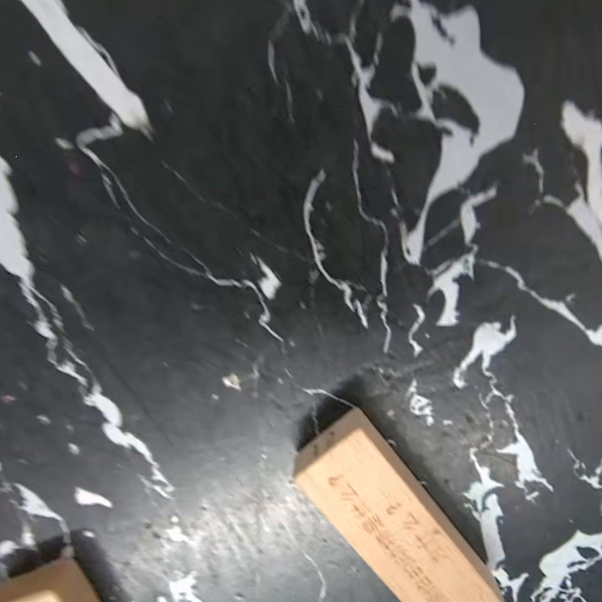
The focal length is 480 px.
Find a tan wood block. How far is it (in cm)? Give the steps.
Location: (356, 482)
Edges: (364, 559), (434, 502)
Span in pixels = sqrt((434 - 364)^2 + (559 - 502)^2) = 90 px
Actual span: about 2.7 cm
Distance from the camera = focal length * actual span / span in pixels = 480 * 2.7 / 90 = 14.4 cm
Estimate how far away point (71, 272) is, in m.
0.135
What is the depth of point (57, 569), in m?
0.155
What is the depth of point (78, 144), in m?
0.125
